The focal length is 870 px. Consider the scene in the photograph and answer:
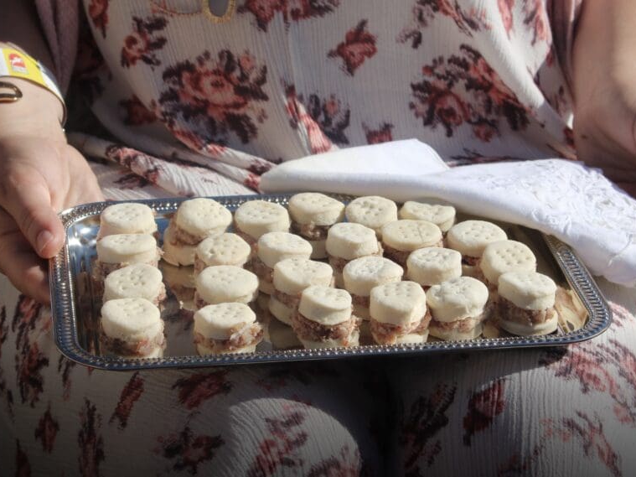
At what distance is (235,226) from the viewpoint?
0.94 m

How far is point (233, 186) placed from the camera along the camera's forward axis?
1038 mm

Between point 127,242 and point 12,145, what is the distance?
0.53 feet

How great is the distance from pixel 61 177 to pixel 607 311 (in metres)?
0.57

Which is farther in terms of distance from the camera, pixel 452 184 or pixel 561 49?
pixel 561 49

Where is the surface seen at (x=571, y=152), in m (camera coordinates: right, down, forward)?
(0.33, -0.11, 1.14)

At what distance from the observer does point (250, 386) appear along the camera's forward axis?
2.37 ft

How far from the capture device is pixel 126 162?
1.04 metres

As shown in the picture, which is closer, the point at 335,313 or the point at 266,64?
the point at 335,313

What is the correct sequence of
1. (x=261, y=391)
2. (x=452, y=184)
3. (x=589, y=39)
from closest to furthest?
1. (x=261, y=391)
2. (x=452, y=184)
3. (x=589, y=39)

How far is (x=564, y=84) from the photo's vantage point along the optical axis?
1.16 meters

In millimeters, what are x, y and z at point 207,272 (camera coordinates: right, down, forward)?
(-107, 32, 840)

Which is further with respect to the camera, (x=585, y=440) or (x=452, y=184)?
(x=452, y=184)

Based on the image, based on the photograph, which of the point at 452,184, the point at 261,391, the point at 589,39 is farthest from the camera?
the point at 589,39

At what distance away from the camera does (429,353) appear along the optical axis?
2.43 ft

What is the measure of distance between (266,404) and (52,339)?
0.23 metres

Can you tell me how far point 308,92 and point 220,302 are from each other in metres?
0.34

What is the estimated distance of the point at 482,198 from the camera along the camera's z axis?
37.0 inches

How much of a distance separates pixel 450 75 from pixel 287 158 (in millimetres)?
224

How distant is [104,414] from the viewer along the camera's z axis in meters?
0.75

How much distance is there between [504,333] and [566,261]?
0.42ft

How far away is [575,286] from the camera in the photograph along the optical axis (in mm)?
855

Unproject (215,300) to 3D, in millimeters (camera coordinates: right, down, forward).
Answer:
(-96, 58, 816)
